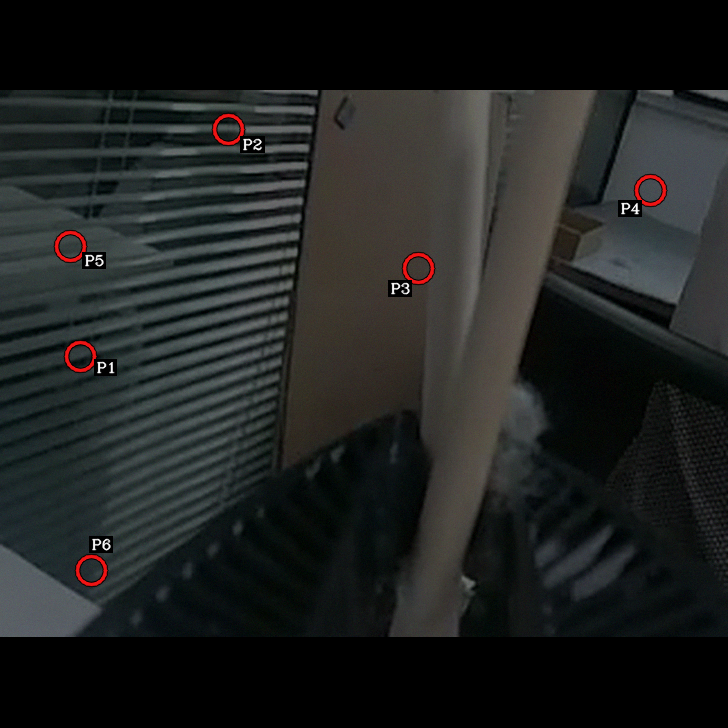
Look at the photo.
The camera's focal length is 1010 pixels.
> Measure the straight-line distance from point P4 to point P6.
Approx. 1.37 m.
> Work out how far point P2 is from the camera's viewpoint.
Approx. 1.15 m.
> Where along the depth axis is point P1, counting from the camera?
Approx. 1.10 m.
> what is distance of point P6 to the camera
Approx. 1.20 m.
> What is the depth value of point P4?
Approx. 2.05 m.
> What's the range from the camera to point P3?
Approx. 1.32 m.
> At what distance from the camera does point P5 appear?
Approx. 1.05 m.
